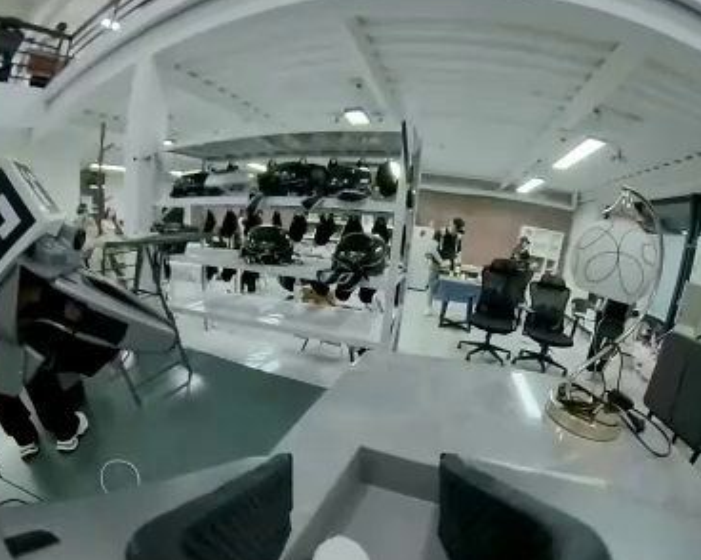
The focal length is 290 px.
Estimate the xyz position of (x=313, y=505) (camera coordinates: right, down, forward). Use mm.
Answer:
(-42, 232, 245)

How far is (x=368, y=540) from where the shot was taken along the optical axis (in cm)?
20.4

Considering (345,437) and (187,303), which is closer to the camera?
(345,437)

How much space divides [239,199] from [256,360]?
1.28 metres

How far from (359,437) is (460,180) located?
5507 mm

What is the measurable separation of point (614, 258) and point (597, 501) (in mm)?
322

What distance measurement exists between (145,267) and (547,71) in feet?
11.60

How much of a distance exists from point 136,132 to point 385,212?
6.566 ft

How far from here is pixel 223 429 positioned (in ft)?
4.21

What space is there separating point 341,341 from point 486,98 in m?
2.89

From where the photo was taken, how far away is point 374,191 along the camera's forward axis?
176.9 centimetres

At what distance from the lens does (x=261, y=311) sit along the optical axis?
2.10m

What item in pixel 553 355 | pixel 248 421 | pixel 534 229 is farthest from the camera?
pixel 534 229

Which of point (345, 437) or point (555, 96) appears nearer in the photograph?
point (345, 437)

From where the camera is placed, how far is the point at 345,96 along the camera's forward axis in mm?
3100

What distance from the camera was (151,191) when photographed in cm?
201.5

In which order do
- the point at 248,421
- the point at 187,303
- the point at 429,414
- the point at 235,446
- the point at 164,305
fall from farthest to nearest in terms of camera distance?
the point at 187,303 > the point at 164,305 > the point at 248,421 > the point at 235,446 > the point at 429,414

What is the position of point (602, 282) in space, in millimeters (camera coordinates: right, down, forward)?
(351, -6, 323)

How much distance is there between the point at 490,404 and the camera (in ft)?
1.50

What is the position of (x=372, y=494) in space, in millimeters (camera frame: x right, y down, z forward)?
(22, 230, 259)

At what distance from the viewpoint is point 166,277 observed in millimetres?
2071

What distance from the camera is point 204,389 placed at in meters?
1.59

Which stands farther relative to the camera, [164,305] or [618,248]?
[164,305]
